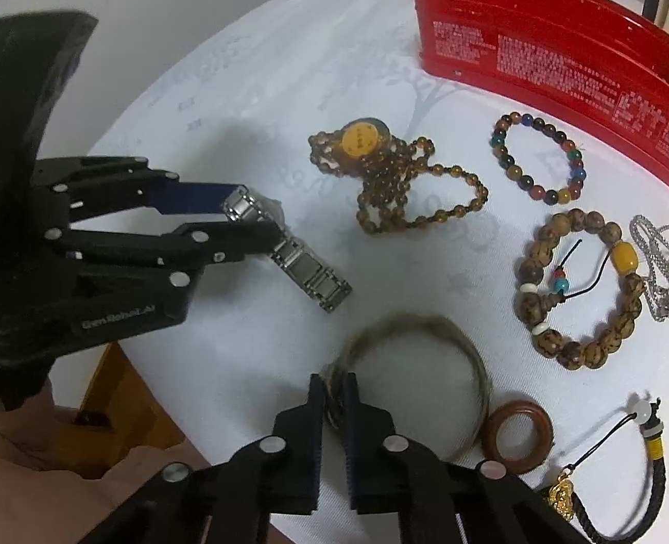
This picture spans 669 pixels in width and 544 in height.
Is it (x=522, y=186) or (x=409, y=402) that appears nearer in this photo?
(x=409, y=402)

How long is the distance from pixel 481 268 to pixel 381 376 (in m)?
0.06

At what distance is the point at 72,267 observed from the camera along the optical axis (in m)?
0.07

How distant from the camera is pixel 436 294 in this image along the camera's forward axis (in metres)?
0.13

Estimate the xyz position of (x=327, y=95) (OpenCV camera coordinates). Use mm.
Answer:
(-5, -134, 212)

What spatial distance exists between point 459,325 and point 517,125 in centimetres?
13.6

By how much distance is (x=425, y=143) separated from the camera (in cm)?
16.3

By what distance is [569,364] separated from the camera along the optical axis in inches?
3.79

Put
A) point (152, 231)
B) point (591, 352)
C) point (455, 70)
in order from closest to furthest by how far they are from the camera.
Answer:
1. point (591, 352)
2. point (455, 70)
3. point (152, 231)

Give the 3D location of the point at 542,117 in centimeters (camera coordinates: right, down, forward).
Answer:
(13.6, -10.6, 15.7)

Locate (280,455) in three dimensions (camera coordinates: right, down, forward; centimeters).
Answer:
(-1.4, 4.8, 7.2)

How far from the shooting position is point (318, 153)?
181 millimetres

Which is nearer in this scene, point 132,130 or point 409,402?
point 409,402

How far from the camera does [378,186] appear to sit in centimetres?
15.7

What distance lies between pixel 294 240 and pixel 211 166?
0.357ft

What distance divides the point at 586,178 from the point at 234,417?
0.23m

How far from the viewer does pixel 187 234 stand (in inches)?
4.61

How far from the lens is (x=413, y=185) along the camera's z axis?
15.6 centimetres

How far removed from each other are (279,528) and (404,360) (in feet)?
0.32

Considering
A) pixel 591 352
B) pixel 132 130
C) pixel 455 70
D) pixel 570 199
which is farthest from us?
pixel 132 130

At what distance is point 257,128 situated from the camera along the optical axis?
21.7cm

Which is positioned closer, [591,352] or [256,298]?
[591,352]

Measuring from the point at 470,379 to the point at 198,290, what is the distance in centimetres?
14.8
